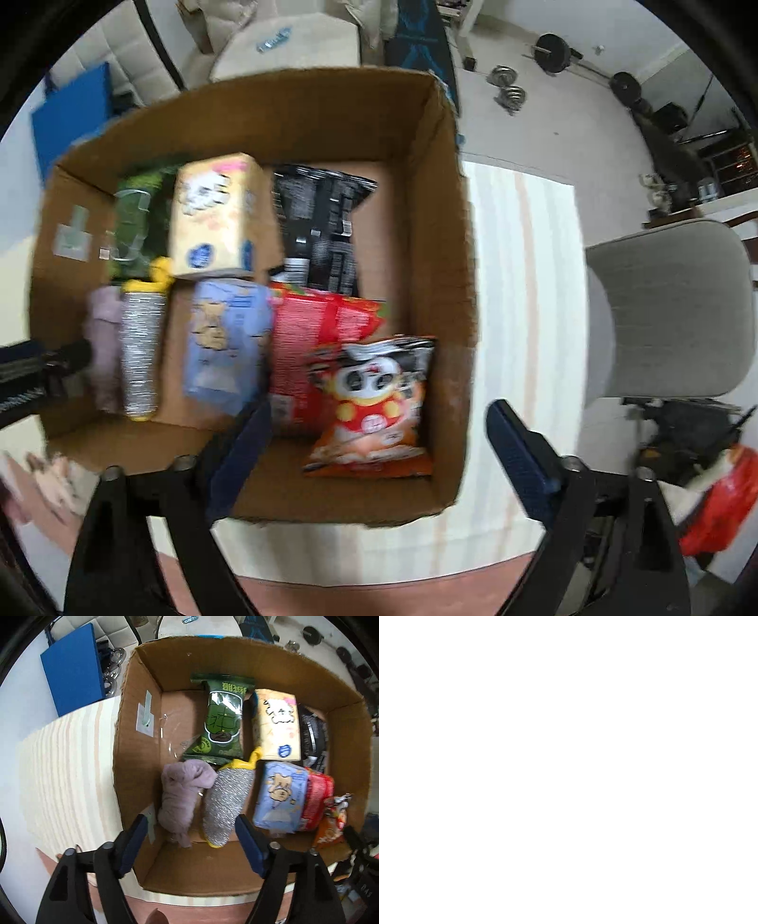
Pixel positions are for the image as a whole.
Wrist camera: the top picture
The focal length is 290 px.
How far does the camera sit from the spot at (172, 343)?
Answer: approximately 20.0 centimetres
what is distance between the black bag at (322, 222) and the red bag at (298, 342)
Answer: approximately 8.0 centimetres
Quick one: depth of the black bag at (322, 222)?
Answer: approximately 18.6 centimetres
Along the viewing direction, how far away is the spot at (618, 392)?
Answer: approximately 53.0 centimetres
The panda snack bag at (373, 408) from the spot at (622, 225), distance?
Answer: approximately 157.7 centimetres
